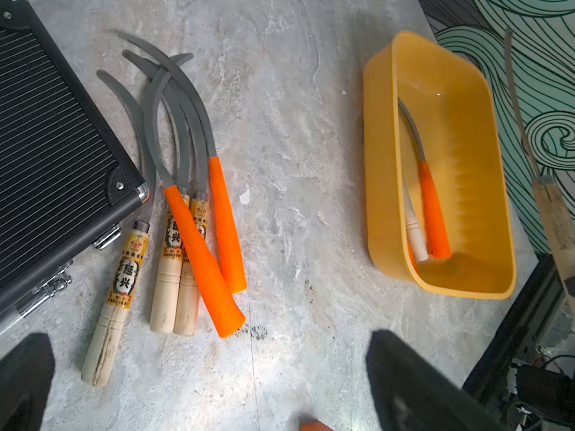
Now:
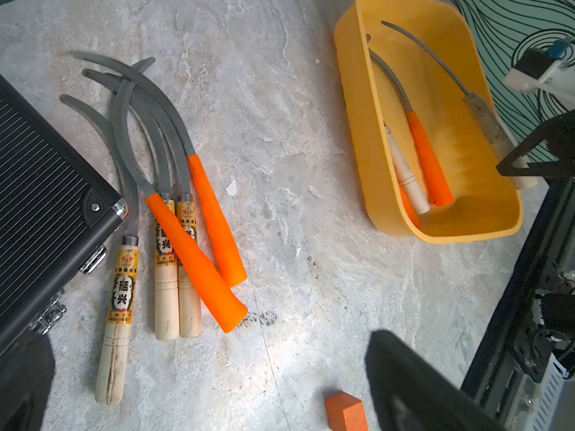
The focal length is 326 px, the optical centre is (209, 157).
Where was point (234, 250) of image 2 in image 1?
[238, 258]
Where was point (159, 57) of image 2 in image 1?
[197, 54]
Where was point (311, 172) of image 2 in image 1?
[322, 198]
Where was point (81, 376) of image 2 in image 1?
[70, 352]
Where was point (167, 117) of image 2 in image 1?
[196, 114]
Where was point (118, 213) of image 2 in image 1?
[139, 197]
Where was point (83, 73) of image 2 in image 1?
[123, 53]
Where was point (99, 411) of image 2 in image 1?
[81, 391]
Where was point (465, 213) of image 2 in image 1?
[458, 269]
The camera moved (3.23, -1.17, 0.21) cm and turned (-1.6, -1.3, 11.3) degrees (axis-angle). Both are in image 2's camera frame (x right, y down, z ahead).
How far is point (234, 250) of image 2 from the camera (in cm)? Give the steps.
Same point in image 1: (238, 258)
Lens distortion: small, but non-square pixels can throw off triangulation
Depth ≈ 36.2 cm
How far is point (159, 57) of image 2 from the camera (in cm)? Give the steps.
Same point in image 1: (197, 54)
Lens distortion: small, but non-square pixels can throw off triangulation
Depth ≈ 41.0 cm
